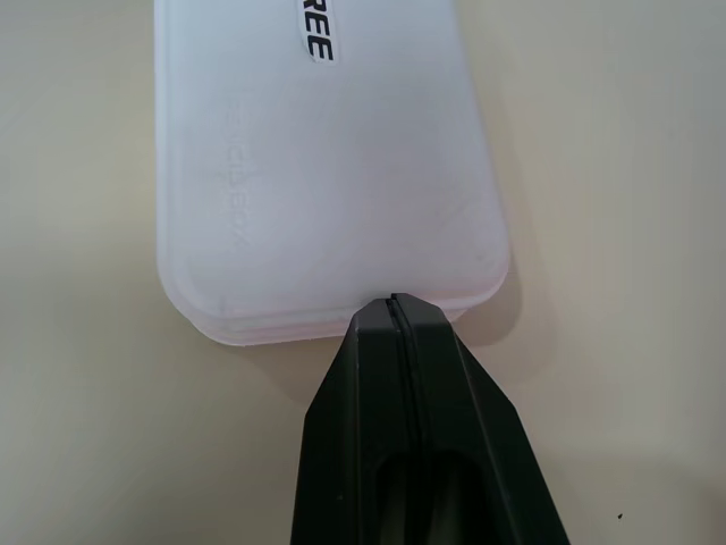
What's the distance from my viewpoint to the spot at [318, 305] in mm?

93 millimeters

Give me the depth of the spot at [448, 214]. Measure in mm.

104 millimeters

In this image, is the spot at [220, 100] over 70 millimeters away from the camera?

yes

Estimate the camera's range to the spot at [286, 271]. Measure in mm.

94 millimeters

please estimate depth for the spot at [407, 300]
Measure in mm.

83 millimeters

